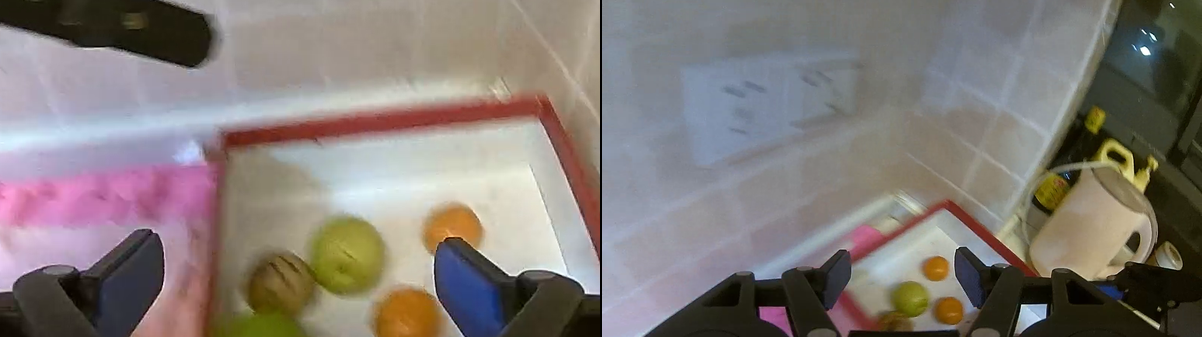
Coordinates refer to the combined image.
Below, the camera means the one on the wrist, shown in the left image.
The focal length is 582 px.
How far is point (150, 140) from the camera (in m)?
0.460
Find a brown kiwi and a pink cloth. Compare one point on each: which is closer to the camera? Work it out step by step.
Brown kiwi: at (281, 281), depth ≈ 31.8 cm
Pink cloth: at (28, 215), depth ≈ 41.1 cm
Depths: 31.8 < 41.1
Closer to the camera: brown kiwi
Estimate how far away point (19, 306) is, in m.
0.078
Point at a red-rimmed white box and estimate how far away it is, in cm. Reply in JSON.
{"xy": [573, 171], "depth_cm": 33.0}
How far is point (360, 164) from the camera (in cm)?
39.6
